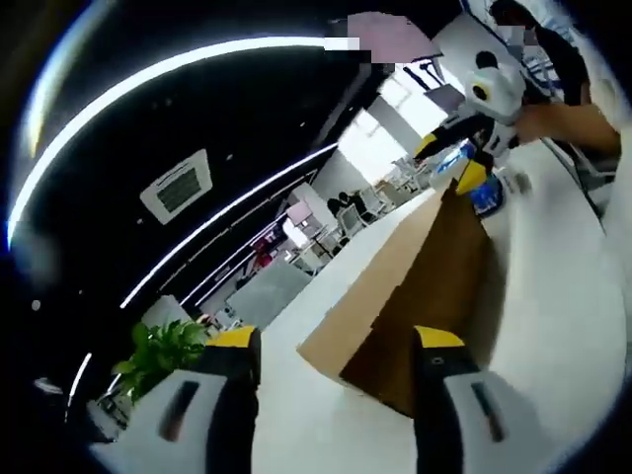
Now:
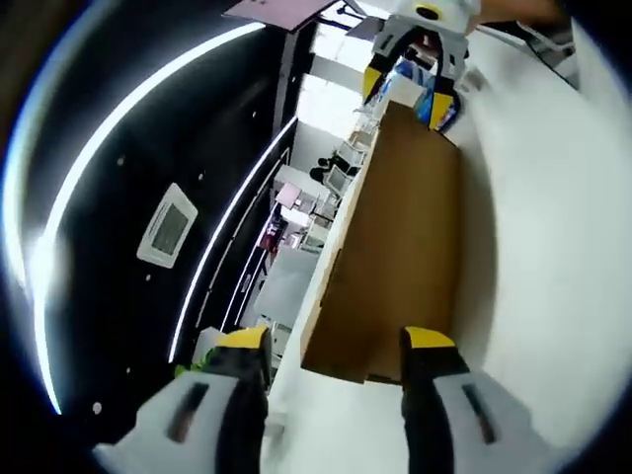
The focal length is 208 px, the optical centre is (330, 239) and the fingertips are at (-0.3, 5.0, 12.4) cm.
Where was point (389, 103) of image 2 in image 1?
[452, 179]
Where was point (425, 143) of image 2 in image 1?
[463, 223]
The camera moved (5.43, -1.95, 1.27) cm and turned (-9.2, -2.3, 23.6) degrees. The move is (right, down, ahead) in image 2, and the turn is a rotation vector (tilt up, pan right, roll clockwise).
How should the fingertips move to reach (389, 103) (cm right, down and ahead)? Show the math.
In image 1: (452, 179)
Lens distortion: too large to triangulate
Depth by eye ≈ 20.5 cm
Right of the camera ≈ 7.1 cm
Down from the camera ≈ -16.6 cm
Offset = (right, down, depth) - fingertips = (7.1, -16.6, 20.5) - (-0.3, 5.0, 12.4) = (7.4, -21.6, 8.1) cm
Between the fingers? no
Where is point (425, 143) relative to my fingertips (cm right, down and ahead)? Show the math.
In image 1: (463, 223)
Lens distortion: too large to triangulate
Depth by eye ≈ 19.9 cm
Right of the camera ≈ 10.6 cm
Down from the camera ≈ -10.9 cm
Offset = (right, down, depth) - fingertips = (10.6, -10.9, 19.9) - (-0.3, 5.0, 12.4) = (10.9, -15.9, 7.5) cm
Between the fingers? no
